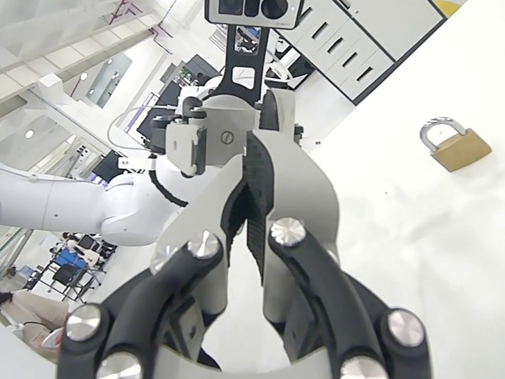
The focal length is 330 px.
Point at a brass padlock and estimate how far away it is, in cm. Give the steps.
Location: (466, 147)
Endpoints: (437, 160), (466, 129)
Span in the image = sqrt((466 - 437)^2 + (160 - 129)^2) = 42 px
Real span ≈ 3.9 cm
Depth = focal length * real span / span in the image = 330 * 3.9 / 42 = 30.6 cm
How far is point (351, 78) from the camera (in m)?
2.170
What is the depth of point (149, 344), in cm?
6.5
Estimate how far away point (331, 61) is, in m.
2.135
